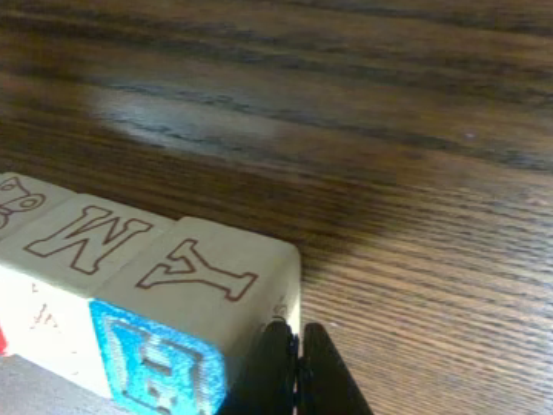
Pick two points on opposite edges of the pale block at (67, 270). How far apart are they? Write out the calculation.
Real span ≈ 3.9 cm
Opposite edges: (34, 362), (94, 197)
Span in the image = sqrt((94 - 34)^2 + (362 - 197)^2) = 176 px
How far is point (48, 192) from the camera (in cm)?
12.8
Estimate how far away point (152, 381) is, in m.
0.093
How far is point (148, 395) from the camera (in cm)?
9.5
